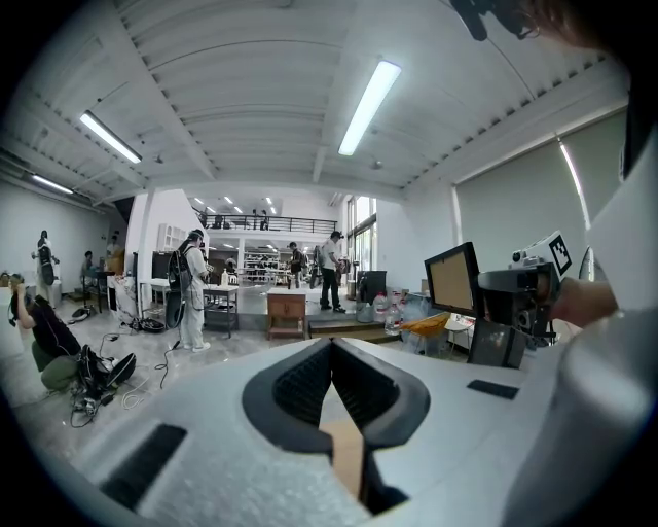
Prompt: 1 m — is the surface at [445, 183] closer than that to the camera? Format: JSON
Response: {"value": false}

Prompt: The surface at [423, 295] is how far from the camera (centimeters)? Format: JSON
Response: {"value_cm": 202.7}

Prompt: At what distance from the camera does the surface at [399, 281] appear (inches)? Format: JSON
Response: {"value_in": 133.1}

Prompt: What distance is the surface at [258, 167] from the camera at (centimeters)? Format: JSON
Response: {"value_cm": 243.8}

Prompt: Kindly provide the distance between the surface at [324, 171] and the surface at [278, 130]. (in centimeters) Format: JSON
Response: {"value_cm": 118.1}

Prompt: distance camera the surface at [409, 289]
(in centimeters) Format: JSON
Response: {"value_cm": 301.0}

